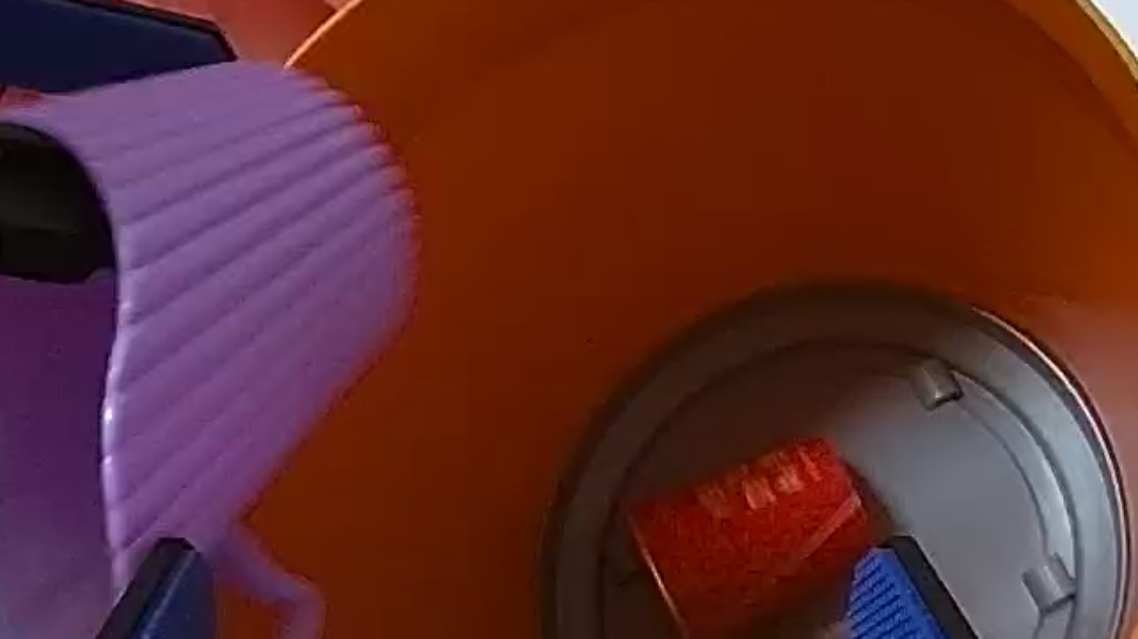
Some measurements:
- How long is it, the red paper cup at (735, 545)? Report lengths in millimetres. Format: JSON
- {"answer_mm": 86}
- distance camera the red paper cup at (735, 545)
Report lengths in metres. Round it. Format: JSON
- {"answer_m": 0.41}
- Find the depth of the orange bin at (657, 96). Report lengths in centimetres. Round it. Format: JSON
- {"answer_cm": 32}
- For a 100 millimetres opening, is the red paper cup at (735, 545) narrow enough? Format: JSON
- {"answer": true}
